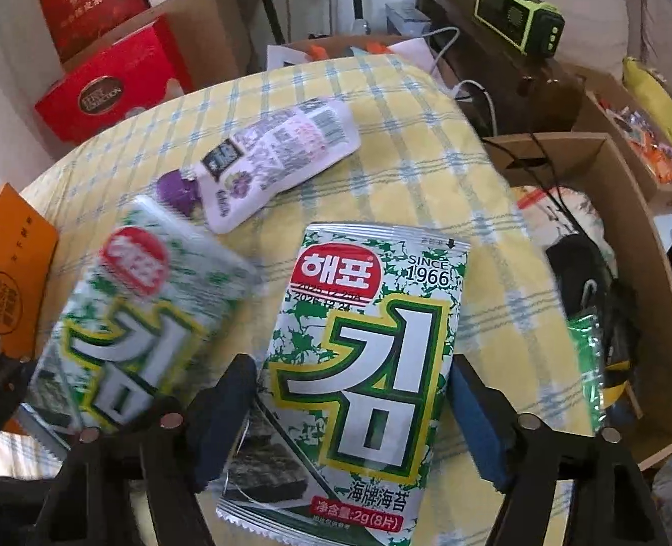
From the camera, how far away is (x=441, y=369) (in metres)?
0.102

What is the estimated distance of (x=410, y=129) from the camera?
183 mm

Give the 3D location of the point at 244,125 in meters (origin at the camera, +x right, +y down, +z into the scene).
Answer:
(-0.070, -0.111, 0.208)

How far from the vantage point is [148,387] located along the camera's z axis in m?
0.112

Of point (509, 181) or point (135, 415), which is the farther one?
point (509, 181)

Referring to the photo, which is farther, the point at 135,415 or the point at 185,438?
the point at 135,415

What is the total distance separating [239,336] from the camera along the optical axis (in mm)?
134

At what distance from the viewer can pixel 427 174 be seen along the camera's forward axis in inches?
6.41

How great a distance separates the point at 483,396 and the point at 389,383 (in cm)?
3.4

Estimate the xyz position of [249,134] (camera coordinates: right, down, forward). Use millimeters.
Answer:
(-51, -81, 164)

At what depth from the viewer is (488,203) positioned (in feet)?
0.491

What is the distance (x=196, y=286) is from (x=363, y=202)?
0.305 feet

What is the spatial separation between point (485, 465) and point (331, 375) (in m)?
0.063

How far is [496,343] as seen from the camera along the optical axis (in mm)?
118

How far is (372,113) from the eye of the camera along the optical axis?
0.195 metres

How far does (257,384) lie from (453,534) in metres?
0.101

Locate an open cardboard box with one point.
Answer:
[624,295]

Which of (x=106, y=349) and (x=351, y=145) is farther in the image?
(x=351, y=145)
